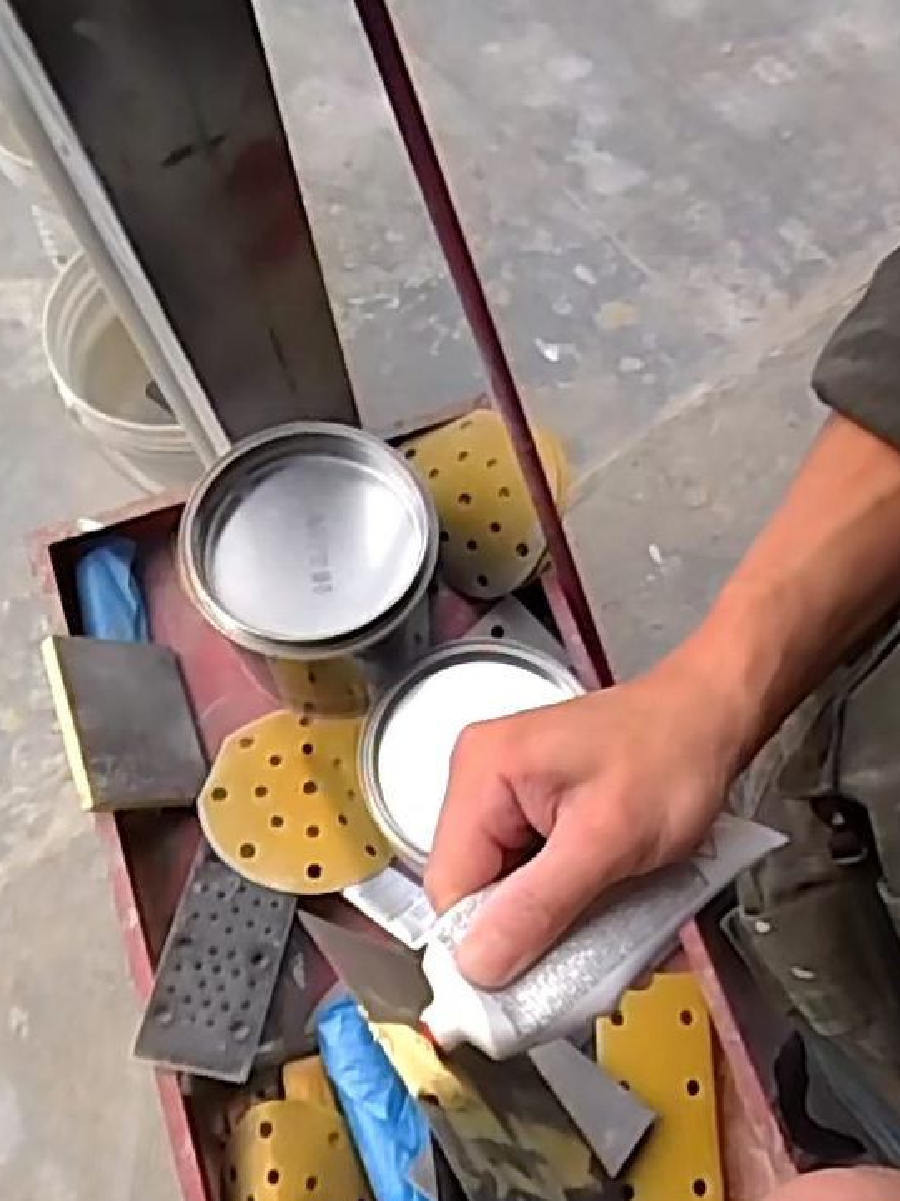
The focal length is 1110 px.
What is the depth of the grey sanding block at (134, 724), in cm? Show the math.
Edges: (124, 641), (124, 811)
Real size ≈ 11.5 cm
Size in the image = 811 - 641 = 170 px
Depth = focal length * real size / size in the image = 1110 * 11.5 / 170 = 75.1 cm
